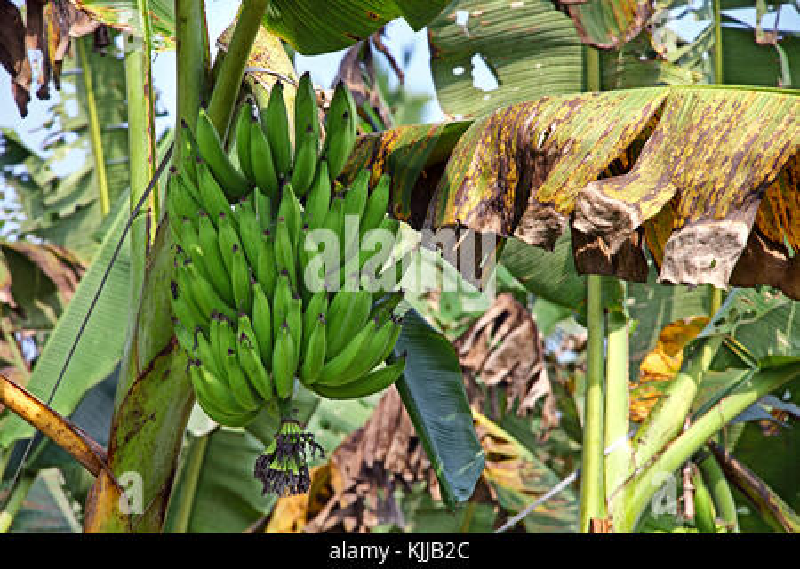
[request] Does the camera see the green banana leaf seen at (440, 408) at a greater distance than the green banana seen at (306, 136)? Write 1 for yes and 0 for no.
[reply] 1
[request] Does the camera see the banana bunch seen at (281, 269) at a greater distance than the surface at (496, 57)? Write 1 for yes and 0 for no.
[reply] 0
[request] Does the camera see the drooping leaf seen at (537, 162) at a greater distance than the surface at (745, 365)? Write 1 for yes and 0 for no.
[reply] 0
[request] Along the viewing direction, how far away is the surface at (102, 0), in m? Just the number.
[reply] 2.218
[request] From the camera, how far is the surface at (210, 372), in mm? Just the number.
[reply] 1771
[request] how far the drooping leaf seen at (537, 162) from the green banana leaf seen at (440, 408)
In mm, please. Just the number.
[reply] 477
